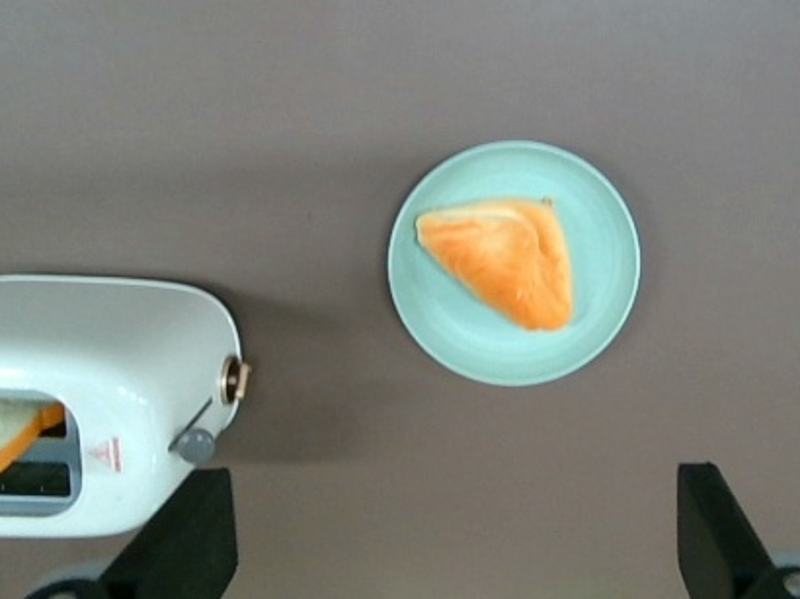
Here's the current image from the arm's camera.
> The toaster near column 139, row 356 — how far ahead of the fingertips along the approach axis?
approx. 32.7 cm
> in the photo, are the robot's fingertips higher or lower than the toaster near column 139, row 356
lower
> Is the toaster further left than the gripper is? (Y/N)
Y
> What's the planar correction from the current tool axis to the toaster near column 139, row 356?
23.6 cm to the left, 9.2 cm down
